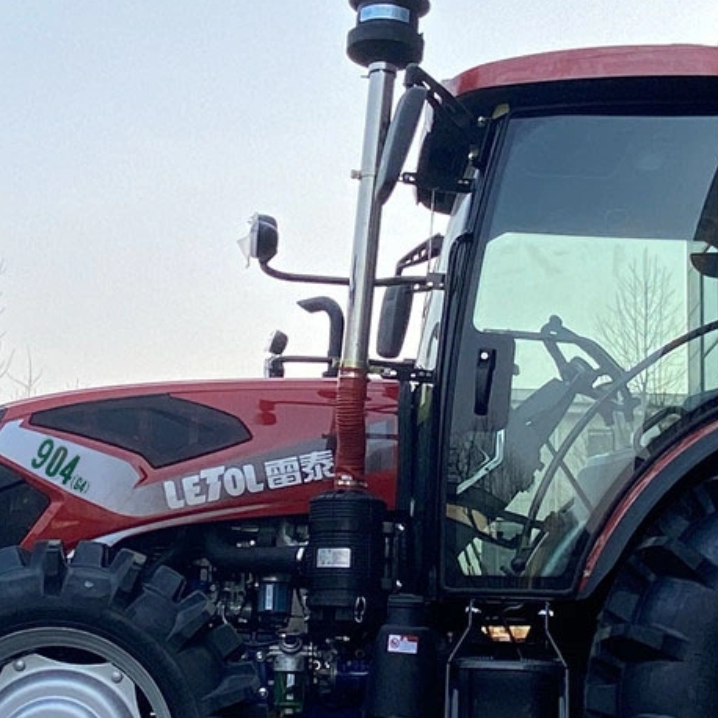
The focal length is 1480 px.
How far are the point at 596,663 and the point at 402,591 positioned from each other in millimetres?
762

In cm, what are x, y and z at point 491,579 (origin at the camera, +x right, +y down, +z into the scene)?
(37, 61, 406)

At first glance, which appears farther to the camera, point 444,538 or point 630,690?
point 444,538

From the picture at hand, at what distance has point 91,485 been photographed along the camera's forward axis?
184 inches

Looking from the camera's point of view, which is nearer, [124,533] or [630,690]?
[630,690]

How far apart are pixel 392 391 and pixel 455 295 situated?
0.52 m

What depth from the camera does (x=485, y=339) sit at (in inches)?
166

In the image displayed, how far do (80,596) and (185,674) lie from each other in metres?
0.35

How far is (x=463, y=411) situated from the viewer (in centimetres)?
421

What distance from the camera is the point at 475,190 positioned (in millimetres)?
4316

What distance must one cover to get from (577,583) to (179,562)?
1.41 meters

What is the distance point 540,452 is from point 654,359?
1.36ft

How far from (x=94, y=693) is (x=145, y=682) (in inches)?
6.6

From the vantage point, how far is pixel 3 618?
13.2 feet

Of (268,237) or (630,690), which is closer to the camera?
(630,690)

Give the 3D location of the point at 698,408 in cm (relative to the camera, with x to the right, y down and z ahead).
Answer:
(93, 14, 400)

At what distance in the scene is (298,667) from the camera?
4453 millimetres

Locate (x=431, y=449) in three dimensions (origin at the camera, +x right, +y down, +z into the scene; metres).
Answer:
(0.21, 0.26, 4.28)

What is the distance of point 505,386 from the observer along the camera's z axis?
4.19 m

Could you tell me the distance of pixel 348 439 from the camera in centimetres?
434

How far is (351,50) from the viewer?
428 cm
